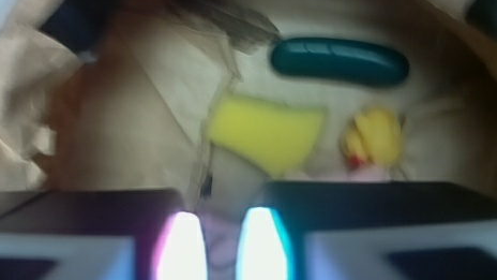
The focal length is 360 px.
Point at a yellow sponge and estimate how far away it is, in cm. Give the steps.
Pixel: (266, 132)
Endpoints: (209, 127), (314, 146)
Apparent span = sqrt((314 - 209)^2 + (146 - 127)^2) = 107 px
Physical span ≈ 6.3 cm
Depth = focal length * physical span / apparent span = 360 * 6.3 / 107 = 21.2 cm
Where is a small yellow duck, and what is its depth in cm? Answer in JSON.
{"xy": [373, 138], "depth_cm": 18.2}
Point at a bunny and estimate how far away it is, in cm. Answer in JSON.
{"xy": [221, 237], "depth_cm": 21.4}
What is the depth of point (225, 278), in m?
0.212
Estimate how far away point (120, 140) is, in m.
0.226
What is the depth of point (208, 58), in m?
0.214
